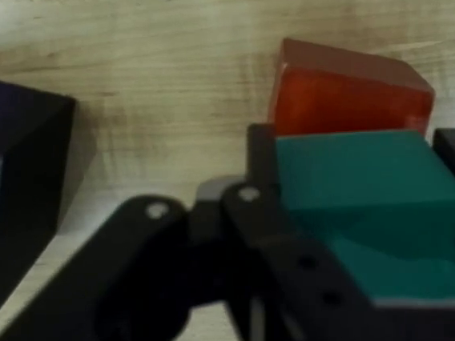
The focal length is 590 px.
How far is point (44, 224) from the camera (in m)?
0.241
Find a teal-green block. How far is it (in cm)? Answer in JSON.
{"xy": [374, 194], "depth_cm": 14.1}
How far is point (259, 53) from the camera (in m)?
0.237
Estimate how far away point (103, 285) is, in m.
0.094
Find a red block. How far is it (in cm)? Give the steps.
Location: (345, 90)
Edge pixels: (275, 85), (430, 113)
Apparent size = sqrt((430 - 275)^2 + (113 - 85)^2) = 158 px
Actual size: about 4.8 cm
Depth = focal length * actual size / apparent size = 590 * 4.8 / 158 = 17.9 cm
